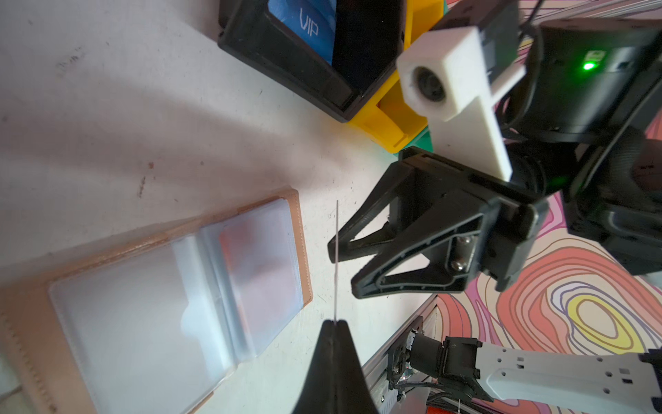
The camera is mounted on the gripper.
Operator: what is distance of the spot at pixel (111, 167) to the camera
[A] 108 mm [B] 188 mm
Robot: [A] 108 mm
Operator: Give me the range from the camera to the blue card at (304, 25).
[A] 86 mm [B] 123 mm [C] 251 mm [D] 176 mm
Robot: [D] 176 mm
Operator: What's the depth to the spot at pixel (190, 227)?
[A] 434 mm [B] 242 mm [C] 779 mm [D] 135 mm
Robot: [D] 135 mm
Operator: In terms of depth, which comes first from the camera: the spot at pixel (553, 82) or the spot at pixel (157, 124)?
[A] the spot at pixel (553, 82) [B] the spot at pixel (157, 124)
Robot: [B] the spot at pixel (157, 124)
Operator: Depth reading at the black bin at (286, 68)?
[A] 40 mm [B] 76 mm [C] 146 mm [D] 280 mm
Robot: [C] 146 mm
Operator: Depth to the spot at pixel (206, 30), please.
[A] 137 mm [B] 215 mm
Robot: [A] 137 mm
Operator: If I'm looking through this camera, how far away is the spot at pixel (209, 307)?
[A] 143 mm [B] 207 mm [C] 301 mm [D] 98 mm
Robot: [A] 143 mm
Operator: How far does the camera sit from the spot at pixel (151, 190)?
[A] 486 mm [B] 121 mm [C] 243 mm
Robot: [B] 121 mm
